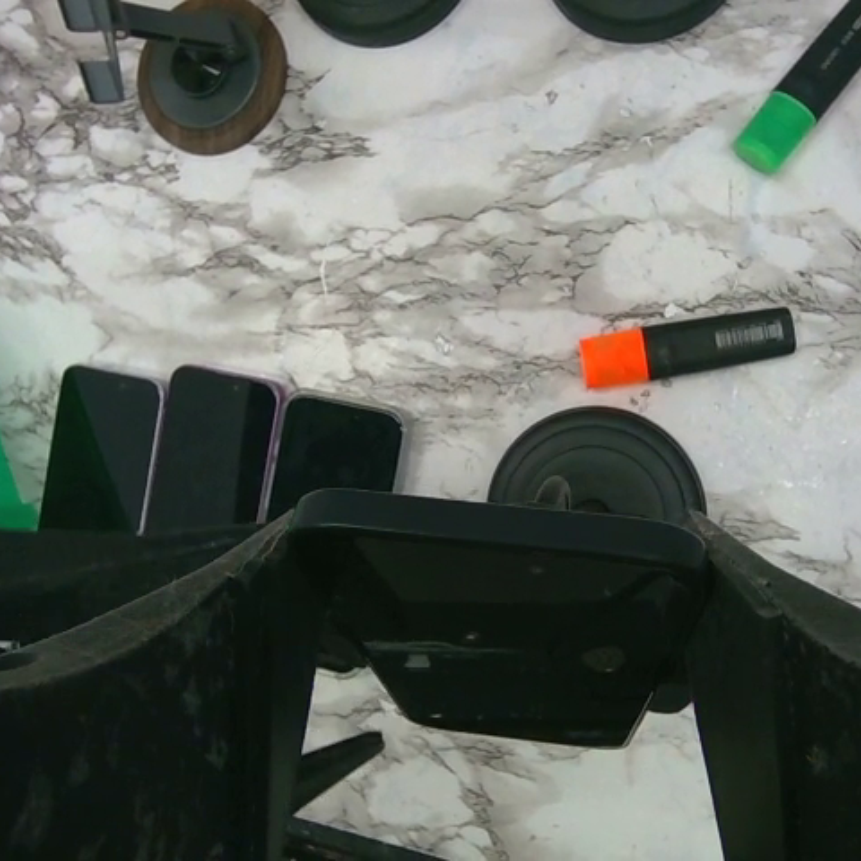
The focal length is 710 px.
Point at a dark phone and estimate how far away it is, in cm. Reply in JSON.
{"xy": [212, 458], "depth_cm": 39.6}
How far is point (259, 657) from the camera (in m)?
0.106
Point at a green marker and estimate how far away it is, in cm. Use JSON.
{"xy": [838, 52], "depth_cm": 33.9}
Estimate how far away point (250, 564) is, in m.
0.110
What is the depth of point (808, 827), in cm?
7.7
